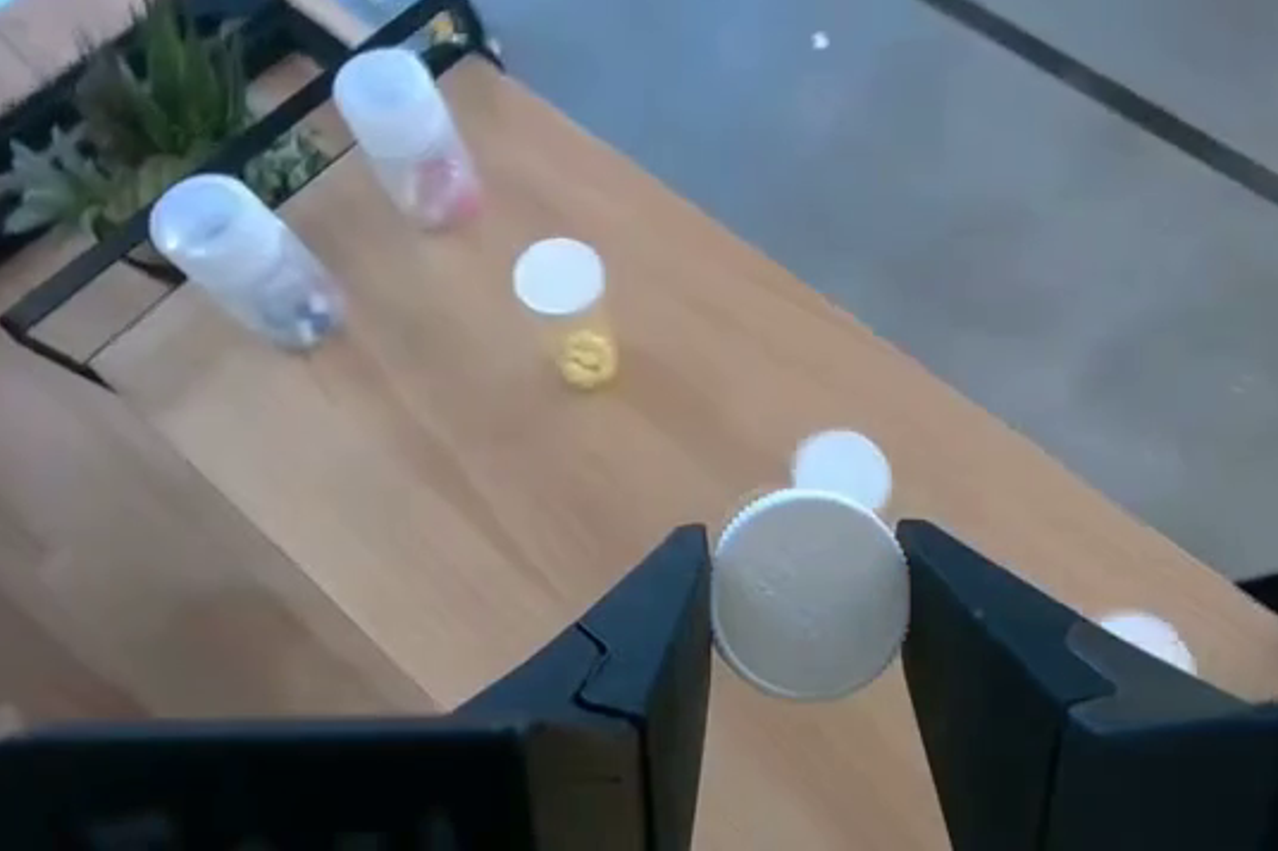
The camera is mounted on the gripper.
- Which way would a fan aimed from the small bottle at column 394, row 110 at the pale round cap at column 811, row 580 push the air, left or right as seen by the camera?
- right
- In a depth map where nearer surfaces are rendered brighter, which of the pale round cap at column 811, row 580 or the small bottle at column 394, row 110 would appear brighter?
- the pale round cap
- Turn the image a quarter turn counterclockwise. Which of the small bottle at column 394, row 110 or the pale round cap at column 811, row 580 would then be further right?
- the pale round cap
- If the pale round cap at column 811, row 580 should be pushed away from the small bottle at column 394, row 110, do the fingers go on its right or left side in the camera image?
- left
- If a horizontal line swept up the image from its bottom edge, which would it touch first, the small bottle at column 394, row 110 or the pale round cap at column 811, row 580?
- the pale round cap
